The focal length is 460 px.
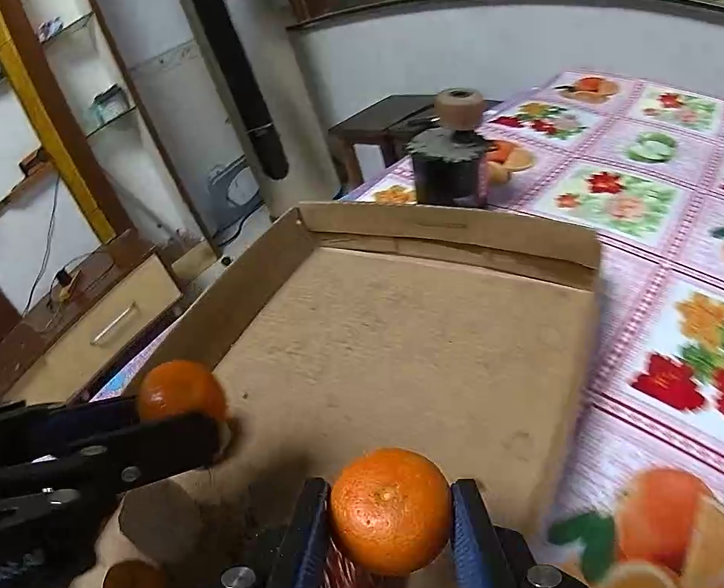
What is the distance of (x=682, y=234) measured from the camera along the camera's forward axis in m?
0.260

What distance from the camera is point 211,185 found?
2098mm

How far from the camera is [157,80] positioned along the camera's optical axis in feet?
5.732

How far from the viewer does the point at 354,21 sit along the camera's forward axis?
162.8cm

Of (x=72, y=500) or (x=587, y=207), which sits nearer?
(x=72, y=500)

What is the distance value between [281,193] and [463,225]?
184.7 centimetres

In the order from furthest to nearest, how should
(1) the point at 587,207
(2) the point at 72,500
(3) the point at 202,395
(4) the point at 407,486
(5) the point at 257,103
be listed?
1. (5) the point at 257,103
2. (1) the point at 587,207
3. (3) the point at 202,395
4. (4) the point at 407,486
5. (2) the point at 72,500

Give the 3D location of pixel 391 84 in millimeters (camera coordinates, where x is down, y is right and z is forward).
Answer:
(-856, 106, 1718)

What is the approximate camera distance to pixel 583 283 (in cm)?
23.7

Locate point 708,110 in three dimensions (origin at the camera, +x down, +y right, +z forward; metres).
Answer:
(-0.240, 0.394, 0.391)

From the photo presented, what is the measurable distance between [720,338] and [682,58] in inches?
45.51

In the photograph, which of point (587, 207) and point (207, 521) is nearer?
point (207, 521)

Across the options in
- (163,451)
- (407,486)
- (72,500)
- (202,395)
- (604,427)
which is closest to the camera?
(72,500)

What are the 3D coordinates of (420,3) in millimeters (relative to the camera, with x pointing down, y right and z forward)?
(-1047, 187, 1377)

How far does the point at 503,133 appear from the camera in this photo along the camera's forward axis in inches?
16.96

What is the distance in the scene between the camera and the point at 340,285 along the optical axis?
11.57 inches

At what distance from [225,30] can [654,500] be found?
187.3 centimetres

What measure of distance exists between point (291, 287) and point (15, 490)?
0.776 feet

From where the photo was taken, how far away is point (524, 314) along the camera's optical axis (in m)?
0.237

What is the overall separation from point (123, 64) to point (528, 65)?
1.483 meters

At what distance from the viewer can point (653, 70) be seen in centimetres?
96.2

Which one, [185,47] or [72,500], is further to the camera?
[185,47]

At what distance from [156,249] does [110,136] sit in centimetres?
59.2
